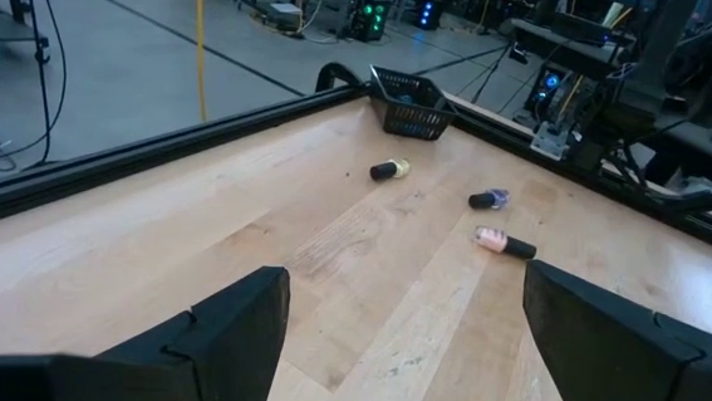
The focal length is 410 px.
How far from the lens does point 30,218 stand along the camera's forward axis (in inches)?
11.55

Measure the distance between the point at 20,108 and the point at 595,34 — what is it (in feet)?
7.71

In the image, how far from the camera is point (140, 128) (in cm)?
203.2

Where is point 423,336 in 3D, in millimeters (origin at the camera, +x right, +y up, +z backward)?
(50, -99, -295)

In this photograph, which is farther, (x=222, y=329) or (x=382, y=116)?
(x=382, y=116)

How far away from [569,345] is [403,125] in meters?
0.52

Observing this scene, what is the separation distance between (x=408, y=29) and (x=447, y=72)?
1.72m

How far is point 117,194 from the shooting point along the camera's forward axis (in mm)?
339

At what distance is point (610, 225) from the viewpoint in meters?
0.53

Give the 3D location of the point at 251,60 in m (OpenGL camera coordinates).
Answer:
(-0.831, 1.113, -3.275)

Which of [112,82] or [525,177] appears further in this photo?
[112,82]

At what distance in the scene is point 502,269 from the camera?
0.39m

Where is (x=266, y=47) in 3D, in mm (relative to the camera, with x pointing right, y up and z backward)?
(-796, 1370, -3663)

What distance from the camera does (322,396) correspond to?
9.35 inches

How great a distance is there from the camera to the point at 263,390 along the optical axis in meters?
0.09

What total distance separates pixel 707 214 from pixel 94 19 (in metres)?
3.85

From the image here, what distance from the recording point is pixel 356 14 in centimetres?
476.8

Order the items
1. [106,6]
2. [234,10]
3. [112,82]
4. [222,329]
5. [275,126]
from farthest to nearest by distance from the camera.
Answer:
[234,10]
[106,6]
[112,82]
[275,126]
[222,329]

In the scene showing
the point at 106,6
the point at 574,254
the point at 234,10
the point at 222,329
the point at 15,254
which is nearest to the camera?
the point at 222,329

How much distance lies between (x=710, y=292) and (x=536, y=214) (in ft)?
0.69

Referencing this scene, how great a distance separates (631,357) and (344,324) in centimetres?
23.4

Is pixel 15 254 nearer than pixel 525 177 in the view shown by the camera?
Yes

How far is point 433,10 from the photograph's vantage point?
5872mm
